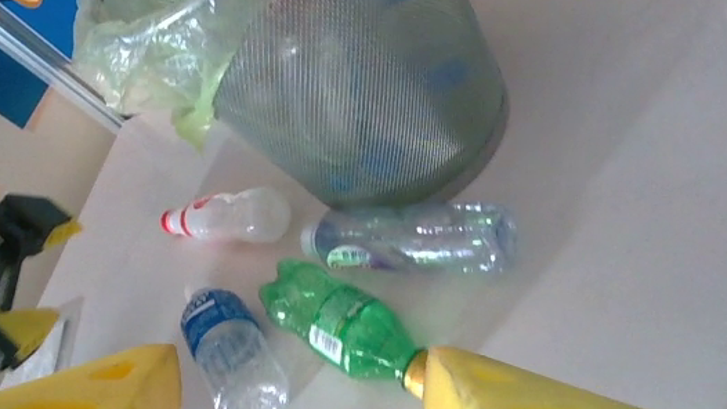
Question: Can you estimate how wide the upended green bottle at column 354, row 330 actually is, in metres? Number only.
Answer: 0.058

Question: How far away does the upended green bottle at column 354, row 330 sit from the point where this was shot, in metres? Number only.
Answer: 0.392

